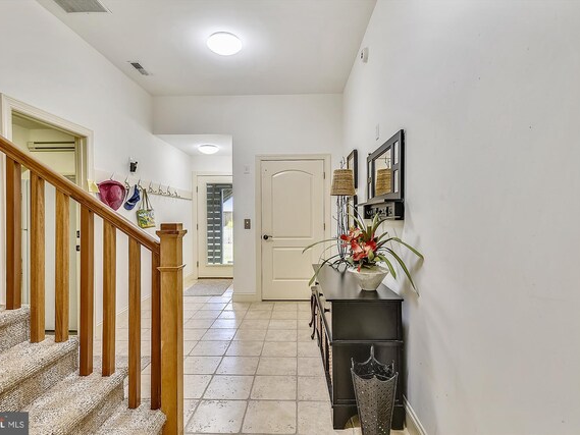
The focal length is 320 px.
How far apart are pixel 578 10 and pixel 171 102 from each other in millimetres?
4294

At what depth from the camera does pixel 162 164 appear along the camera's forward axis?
454 cm

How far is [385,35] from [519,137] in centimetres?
163

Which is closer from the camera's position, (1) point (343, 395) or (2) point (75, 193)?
(2) point (75, 193)

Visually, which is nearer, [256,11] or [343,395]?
[343,395]

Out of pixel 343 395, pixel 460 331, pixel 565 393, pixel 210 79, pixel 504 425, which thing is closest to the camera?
pixel 565 393

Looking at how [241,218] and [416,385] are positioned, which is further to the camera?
[241,218]

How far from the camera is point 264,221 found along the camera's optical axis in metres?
4.25

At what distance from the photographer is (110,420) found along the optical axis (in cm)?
146

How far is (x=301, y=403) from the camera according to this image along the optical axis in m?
2.01

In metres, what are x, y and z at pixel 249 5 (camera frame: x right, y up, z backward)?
(-0.31, 1.59, -2.39)

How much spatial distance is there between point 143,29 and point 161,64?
657mm

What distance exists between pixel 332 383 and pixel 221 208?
14.6 ft

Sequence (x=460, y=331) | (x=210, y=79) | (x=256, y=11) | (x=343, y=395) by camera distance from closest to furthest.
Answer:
(x=460, y=331), (x=343, y=395), (x=256, y=11), (x=210, y=79)

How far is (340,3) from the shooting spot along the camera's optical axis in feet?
7.91

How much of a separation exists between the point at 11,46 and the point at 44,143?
1201mm

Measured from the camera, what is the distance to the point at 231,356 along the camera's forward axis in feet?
8.80

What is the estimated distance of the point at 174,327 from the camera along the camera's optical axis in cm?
152

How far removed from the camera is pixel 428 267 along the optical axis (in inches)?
59.4

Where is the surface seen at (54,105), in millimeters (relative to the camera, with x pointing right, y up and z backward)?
(-1886, 897, -2517)

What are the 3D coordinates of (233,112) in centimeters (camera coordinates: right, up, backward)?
(-74, 139, -421)

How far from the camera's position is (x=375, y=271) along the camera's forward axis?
1781 millimetres

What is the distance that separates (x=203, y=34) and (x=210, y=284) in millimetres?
3795
